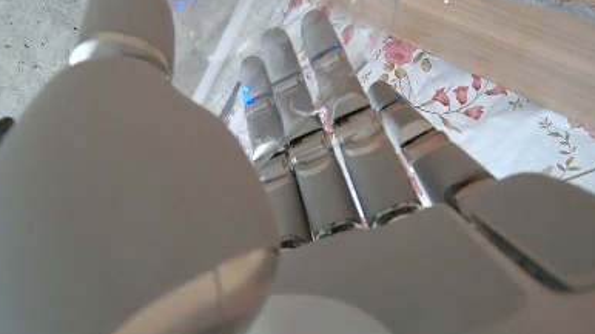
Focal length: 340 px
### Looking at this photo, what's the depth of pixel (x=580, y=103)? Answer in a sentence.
Seen from the camera, pixel (x=580, y=103) lies at a depth of 0.374 m.

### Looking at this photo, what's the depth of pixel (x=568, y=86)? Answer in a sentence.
Seen from the camera, pixel (x=568, y=86) lies at a depth of 0.349 m.

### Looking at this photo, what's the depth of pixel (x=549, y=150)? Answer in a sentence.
Seen from the camera, pixel (x=549, y=150) lies at a depth of 0.456 m.

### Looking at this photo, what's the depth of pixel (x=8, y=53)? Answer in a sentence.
Seen from the camera, pixel (x=8, y=53) lies at a depth of 0.603 m.

